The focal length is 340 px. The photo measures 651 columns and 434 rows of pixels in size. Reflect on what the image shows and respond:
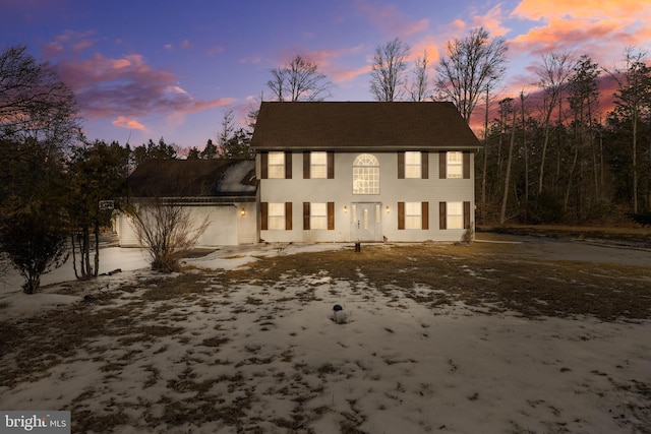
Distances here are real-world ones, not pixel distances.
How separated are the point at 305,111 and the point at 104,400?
20536 mm

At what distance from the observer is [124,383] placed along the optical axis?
3.99m

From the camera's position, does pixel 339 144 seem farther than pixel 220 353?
Yes

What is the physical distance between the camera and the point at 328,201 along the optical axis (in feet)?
62.9

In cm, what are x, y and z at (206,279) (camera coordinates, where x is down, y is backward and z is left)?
(182, -998, 348)

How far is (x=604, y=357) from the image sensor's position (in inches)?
181

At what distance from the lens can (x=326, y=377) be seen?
13.6 ft

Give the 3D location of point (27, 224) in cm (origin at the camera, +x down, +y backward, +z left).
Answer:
(16, -783, 685)

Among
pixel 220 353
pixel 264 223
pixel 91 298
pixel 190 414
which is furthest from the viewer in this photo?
pixel 264 223

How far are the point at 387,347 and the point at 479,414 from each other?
1779mm

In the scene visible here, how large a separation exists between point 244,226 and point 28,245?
11.1m

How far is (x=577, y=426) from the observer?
3186mm

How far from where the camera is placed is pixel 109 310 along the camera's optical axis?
6.95m

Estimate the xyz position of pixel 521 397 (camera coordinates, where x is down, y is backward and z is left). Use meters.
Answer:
(1.94, -3.64, -2.10)

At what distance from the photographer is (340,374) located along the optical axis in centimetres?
422

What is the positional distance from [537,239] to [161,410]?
920 inches

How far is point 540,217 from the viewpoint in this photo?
29.5 m

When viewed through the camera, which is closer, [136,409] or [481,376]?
[136,409]

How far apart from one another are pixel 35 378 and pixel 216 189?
1568cm

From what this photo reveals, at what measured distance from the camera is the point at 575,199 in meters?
35.1

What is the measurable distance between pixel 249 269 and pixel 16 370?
7322mm

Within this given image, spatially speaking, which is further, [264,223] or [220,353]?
[264,223]

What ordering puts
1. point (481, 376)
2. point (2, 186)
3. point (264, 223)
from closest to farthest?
point (481, 376) < point (2, 186) < point (264, 223)
